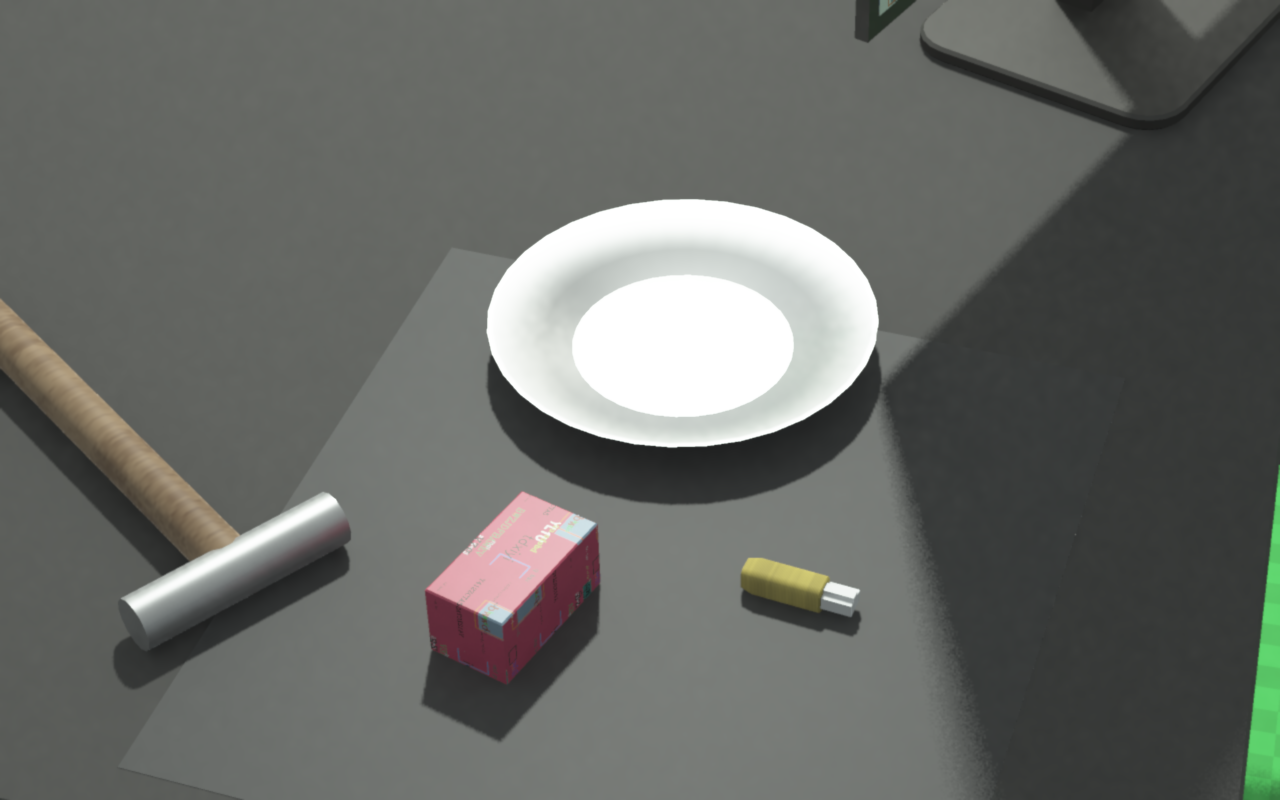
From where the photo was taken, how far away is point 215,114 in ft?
5.059

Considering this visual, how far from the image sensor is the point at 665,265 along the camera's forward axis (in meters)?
1.413

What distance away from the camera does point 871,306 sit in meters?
1.358

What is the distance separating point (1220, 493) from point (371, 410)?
1.377 ft

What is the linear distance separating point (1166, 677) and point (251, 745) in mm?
407

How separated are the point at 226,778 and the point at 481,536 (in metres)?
0.158

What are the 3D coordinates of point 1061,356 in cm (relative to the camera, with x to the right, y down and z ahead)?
(21.5, -2.2, 135.9)

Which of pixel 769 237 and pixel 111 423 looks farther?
pixel 769 237

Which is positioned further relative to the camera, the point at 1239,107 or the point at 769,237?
the point at 1239,107

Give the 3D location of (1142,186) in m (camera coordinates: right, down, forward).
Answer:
(0.276, -0.117, 1.467)

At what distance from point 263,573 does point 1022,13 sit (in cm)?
61.7

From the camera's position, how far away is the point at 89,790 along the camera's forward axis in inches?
45.48

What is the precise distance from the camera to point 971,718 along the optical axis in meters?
1.174

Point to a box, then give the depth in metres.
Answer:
(513, 587), 1.187 metres

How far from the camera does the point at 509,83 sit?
1.559 metres

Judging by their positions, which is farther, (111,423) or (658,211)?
(658,211)

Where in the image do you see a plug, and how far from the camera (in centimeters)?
(797, 587), 121.9 centimeters

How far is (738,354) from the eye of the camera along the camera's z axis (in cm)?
136.0

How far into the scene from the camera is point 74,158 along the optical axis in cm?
151.2
